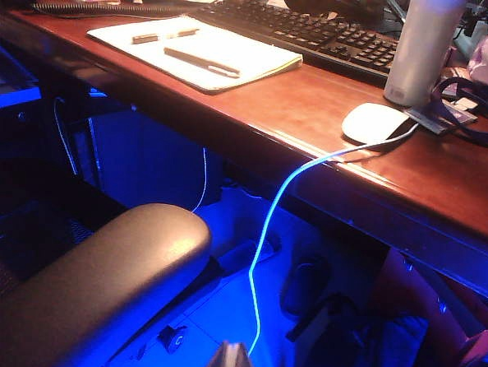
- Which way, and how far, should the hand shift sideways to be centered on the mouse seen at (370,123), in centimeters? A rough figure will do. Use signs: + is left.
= -13
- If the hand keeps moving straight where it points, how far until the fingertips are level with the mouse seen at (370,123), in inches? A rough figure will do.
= 15
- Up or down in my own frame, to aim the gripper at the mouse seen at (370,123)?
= down
